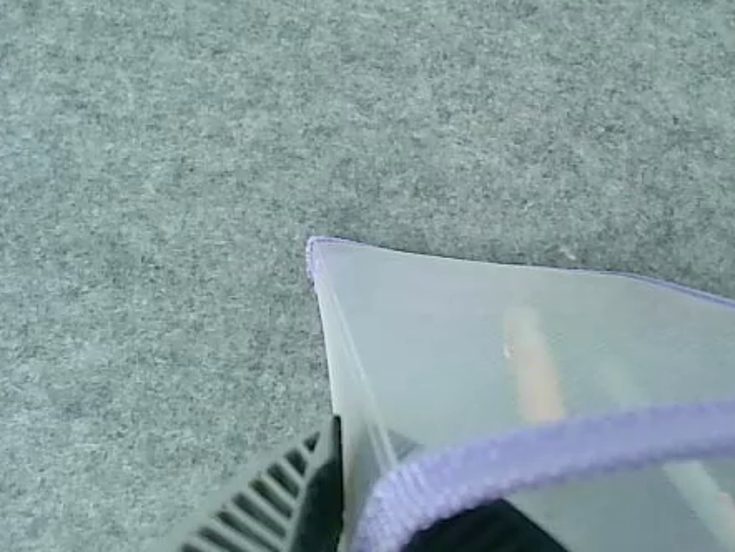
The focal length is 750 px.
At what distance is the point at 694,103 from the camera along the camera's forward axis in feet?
1.079

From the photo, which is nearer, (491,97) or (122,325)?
(122,325)

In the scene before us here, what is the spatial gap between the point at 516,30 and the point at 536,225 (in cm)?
9.5

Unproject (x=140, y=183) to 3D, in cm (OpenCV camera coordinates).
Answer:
(-9.4, -3.8, 32.0)

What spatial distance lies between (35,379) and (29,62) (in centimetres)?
14.2

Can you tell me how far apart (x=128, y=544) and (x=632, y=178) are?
24.6 cm

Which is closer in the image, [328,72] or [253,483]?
[253,483]

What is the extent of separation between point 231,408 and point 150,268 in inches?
2.64

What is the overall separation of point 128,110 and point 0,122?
0.175 feet

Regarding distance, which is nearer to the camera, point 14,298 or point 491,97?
point 14,298

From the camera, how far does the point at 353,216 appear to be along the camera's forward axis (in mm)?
313

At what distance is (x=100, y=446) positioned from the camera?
28.3 centimetres

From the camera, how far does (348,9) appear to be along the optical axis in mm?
348

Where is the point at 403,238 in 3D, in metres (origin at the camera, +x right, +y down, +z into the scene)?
(0.015, -0.015, 0.309)

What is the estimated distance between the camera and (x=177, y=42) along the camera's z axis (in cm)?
34.3

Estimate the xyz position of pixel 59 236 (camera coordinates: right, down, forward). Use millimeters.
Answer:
(-124, -15, 313)

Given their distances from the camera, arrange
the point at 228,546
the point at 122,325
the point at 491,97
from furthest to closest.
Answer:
the point at 491,97 → the point at 122,325 → the point at 228,546

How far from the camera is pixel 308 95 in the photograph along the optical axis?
0.333 meters

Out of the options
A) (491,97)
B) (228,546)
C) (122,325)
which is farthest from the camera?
(491,97)

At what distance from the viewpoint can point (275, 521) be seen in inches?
4.23

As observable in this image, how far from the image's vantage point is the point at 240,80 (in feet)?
1.102

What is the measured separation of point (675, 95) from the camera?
331 mm

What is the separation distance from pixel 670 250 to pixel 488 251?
0.076 meters
